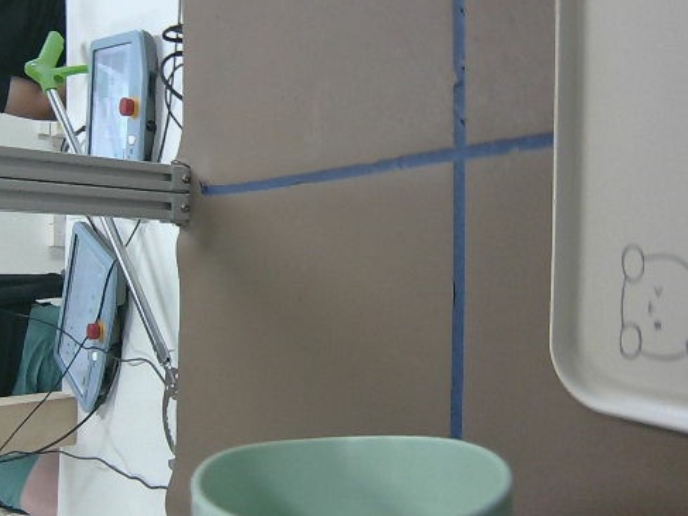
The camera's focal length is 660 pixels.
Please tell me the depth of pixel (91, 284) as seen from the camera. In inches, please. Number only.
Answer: 45.2
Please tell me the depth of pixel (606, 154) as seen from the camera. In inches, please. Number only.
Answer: 15.1
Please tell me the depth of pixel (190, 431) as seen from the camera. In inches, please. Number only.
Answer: 28.9
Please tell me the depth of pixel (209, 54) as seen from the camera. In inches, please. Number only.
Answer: 28.1
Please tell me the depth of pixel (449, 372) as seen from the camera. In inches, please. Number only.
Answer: 18.4
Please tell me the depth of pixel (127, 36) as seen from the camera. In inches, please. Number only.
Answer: 41.0
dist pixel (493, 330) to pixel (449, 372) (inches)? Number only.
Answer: 1.9
